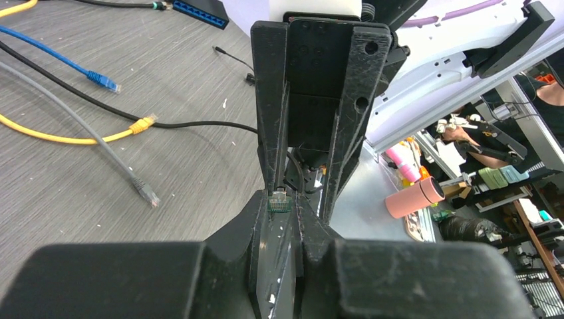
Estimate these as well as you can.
* **shallower of point (465, 199) and point (16, 15):** point (16, 15)
* **shallower of point (398, 203) and point (517, 153):** point (398, 203)
* **shallower of point (436, 303) and point (525, 32):** point (436, 303)
